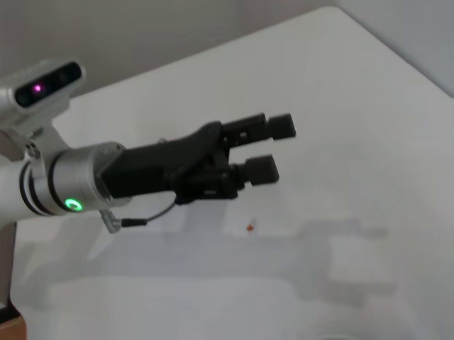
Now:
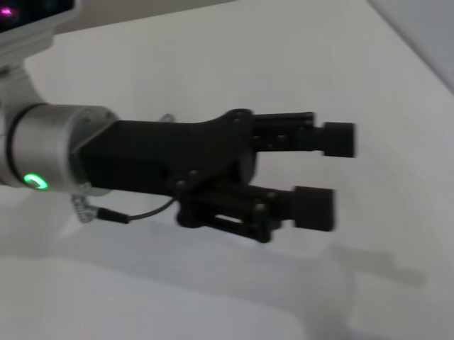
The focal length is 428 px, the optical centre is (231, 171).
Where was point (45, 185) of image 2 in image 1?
[80, 207]
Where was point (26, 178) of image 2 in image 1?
[66, 202]
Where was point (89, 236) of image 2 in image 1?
[122, 257]
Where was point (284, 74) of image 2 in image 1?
[262, 92]
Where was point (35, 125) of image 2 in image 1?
[67, 164]
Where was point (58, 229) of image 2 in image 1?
[96, 255]
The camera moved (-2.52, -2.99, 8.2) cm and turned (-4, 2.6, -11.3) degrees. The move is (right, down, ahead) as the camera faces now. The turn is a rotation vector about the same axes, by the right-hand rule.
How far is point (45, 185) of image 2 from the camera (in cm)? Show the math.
Same point in image 1: (80, 207)
Lens distortion: small
With the camera's turn undone = (80, 207) rotated by (4, -2.6, 11.3) degrees = (57, 145)
Disparity in y = 145 - 185 = -40 px
Pixels from centre = 145 - 171 = -26 px
Depth = (focal length × move down - pixels from centre × move ahead) / disparity = (428 × (-2.99) - (-26) × 8.2) / (-40) = (-1279.72 - (-213.2)) / (-40) = -1066.52 / (-40) = 26.7 cm
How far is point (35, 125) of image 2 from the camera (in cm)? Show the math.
Same point in image 1: (67, 164)
Lens distortion: small
With the camera's turn undone = (67, 164) rotated by (4, -2.6, 11.3) degrees = (51, 99)
Disparity in y = 99 - 125 = -26 px
Pixels from centre = 99 - 171 = -72 px
Depth = (focal length × move down - pixels from centre × move ahead) / disparity = (428 × (-2.99) - (-72) × 8.2) / (-26) = (-1279.72 - (-590.4)) / (-26) = -689.32 / (-26) = 26.5 cm
